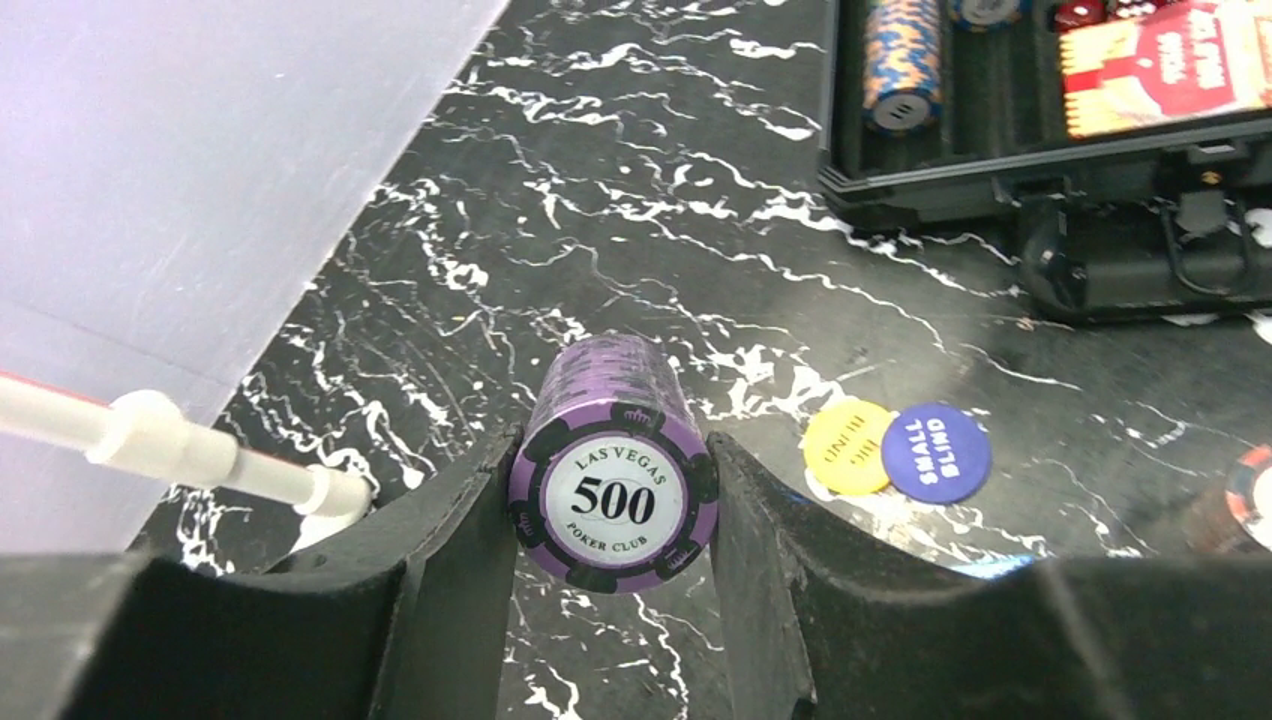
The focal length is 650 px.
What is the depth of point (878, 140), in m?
0.366
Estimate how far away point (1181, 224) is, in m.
0.280
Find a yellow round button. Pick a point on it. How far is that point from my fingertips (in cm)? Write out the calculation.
Where the fingertips would meet: at (613, 443), depth ≈ 14.9 cm
Yellow round button: at (845, 428), depth ≈ 33.2 cm
Ahead = object depth - fingertip depth = 33.2 - 14.9 = 18.3 cm
Right of the fingertips ≈ 11.6 cm
Down from the fingertips ≈ 1.4 cm
Total distance = sqrt(ahead^2 + right^2 + down^2) = sqrt(18.3^2 + 11.6^2 + 1.4^2) = 21.7 cm
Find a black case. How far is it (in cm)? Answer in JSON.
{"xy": [1097, 198], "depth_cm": 29.9}
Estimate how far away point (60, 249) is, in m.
0.474
